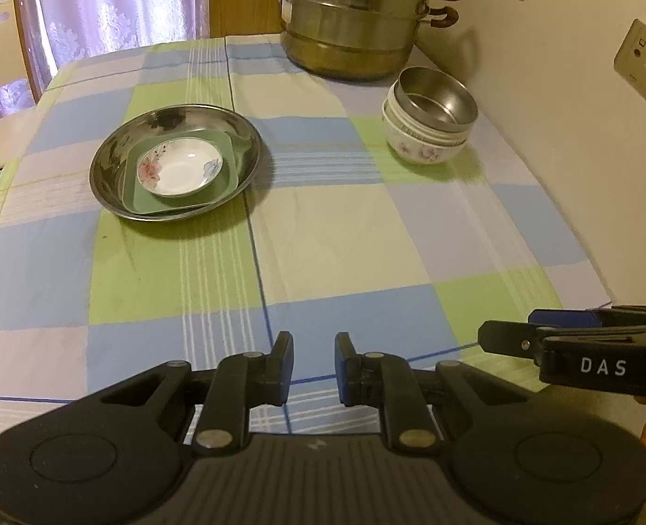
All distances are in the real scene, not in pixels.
Work out how far the point at <343, 518> is from the point at <155, 42>. A rough figure will do.
=> It's about 184 centimetres.
Find the depth of the point at <343, 518>. A rough figure will do.
=> Estimated at 4 centimetres.
Which object has the greater depth, the point at <305, 315> or the point at <418, 33>?
=> The point at <418, 33>, by depth.
how far is it the point at <418, 33> to the point at <597, 322>
A rough figure will do.
=> Roughly 85 centimetres in a straight line.
From where this photo was taken, how far away is the point at <553, 2>? A rough figure will do.
=> It's about 35 centimetres away.
Depth-wise, which is further back, the point at <155, 42> or the point at <597, 322>?
=> The point at <155, 42> is more distant.
Estimate, in the real 3D scene, the distance from the point at <126, 322> to the point at <305, 315>. A rough figure will do.
=> About 17 centimetres apart.
Along the viewing direction, how far away is the point at <126, 322>? A rough figure will do.
=> It's 29 centimetres away.
